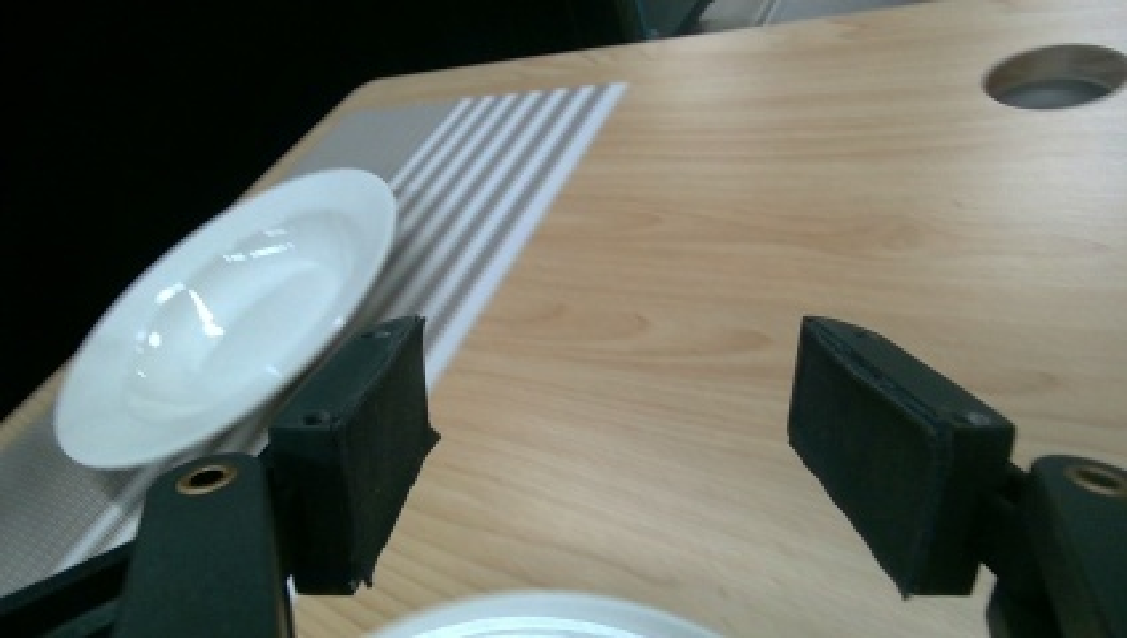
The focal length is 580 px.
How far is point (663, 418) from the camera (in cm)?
21.0
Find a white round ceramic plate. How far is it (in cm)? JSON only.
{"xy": [213, 330], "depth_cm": 36.0}
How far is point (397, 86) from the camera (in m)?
0.534
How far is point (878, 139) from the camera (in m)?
0.258
